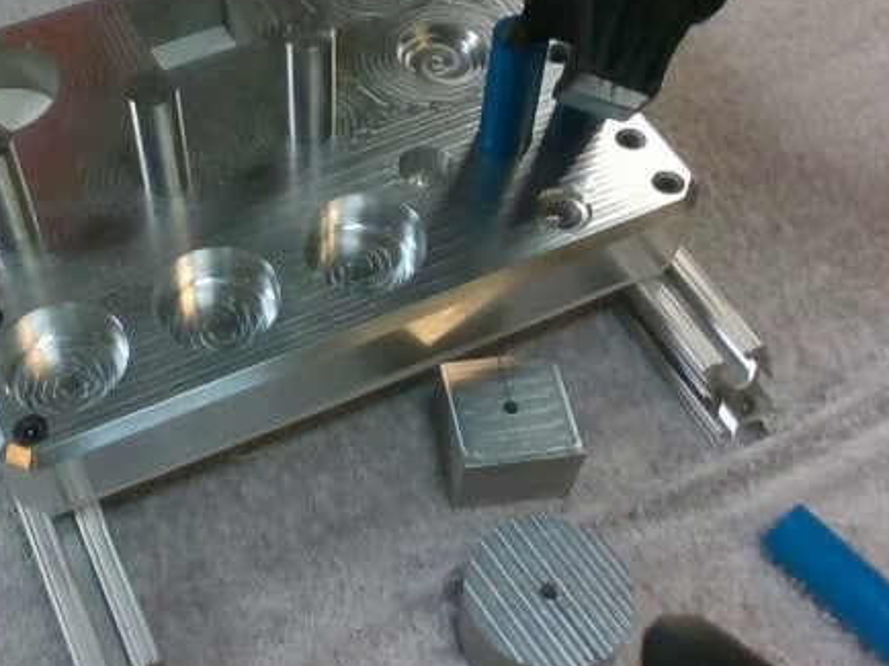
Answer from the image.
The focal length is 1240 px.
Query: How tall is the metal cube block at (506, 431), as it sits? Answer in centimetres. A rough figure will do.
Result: 3cm
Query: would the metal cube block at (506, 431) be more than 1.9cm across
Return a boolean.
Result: True
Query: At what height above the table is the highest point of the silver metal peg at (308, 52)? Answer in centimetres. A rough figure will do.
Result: 10cm
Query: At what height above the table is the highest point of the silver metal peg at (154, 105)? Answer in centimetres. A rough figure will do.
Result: 10cm
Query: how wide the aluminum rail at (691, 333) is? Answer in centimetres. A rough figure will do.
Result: 3cm
